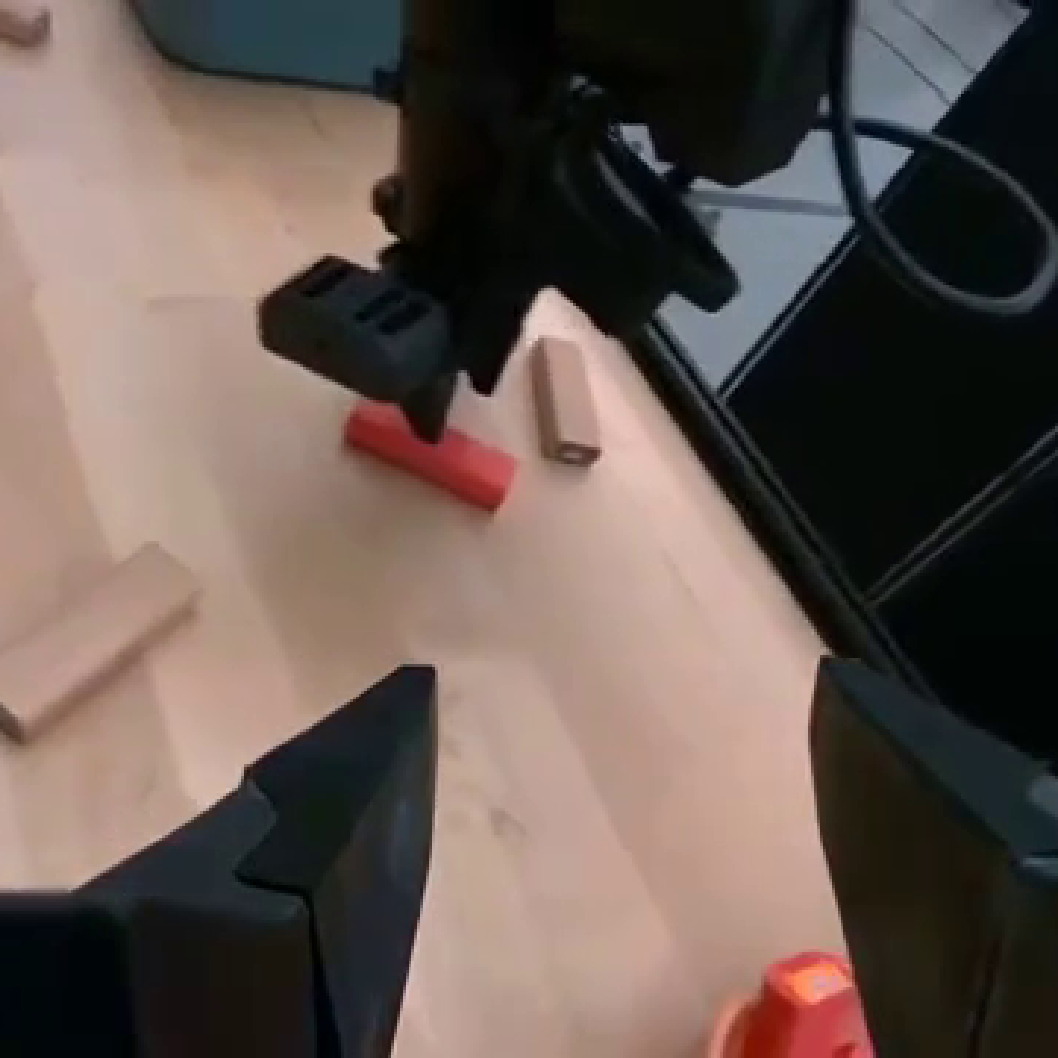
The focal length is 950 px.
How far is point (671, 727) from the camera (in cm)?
38.6
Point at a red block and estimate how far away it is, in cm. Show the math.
Position in the image: (462, 465)
Edge pixels: (351, 411), (510, 489)
Span in the image = sqrt((510 - 351)^2 + (489 - 411)^2) = 177 px
Actual span: about 7.6 cm
Distance = focal length * actual span / span in the image = 950 * 7.6 / 177 = 40.8 cm
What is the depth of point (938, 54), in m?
4.28
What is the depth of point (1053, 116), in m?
1.28
